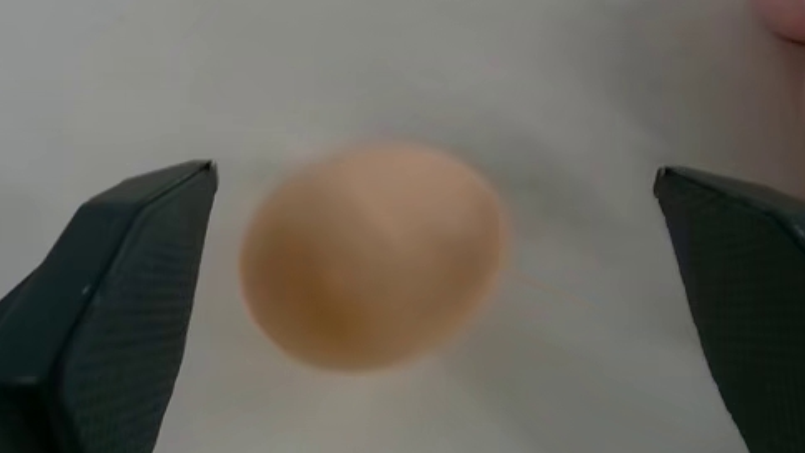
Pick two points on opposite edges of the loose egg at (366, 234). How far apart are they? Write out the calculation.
Physical size: about 4.1 cm
Opposite edges: (339, 152), (409, 360)
Apparent size = sqrt((409 - 339)^2 + (360 - 152)^2) = 219 px
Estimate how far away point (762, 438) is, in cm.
7.3
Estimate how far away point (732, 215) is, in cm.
8.0
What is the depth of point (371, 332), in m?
0.109
